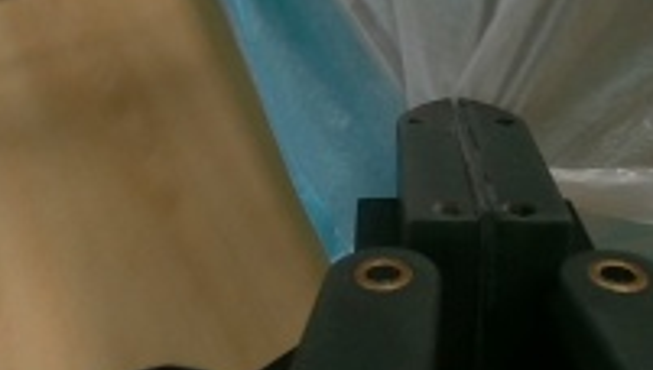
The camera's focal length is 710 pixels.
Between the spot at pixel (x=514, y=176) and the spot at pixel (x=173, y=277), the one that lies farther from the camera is the spot at pixel (x=173, y=277).
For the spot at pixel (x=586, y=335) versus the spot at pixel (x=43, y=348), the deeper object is the spot at pixel (x=43, y=348).
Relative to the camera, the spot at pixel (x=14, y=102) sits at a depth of 42.1 centimetres.
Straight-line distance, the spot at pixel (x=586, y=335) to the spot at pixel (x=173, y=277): 26.5 centimetres.
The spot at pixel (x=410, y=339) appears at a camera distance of 6.1 centimetres.
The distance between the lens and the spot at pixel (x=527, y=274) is 7.7 centimetres.
